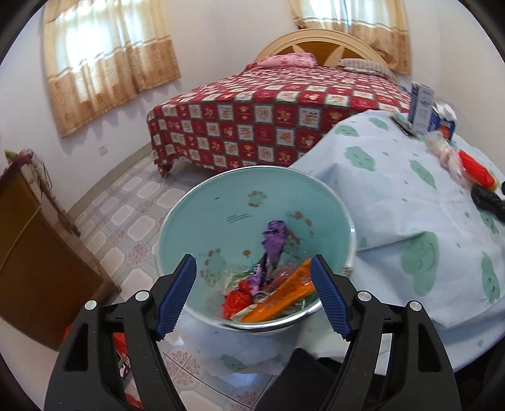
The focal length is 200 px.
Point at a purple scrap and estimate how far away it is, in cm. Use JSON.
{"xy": [276, 236], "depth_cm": 31.6}
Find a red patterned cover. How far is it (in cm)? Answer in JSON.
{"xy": [260, 116], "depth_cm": 75.5}
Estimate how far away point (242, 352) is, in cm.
29.2
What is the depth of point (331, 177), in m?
0.27
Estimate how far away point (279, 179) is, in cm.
28.4
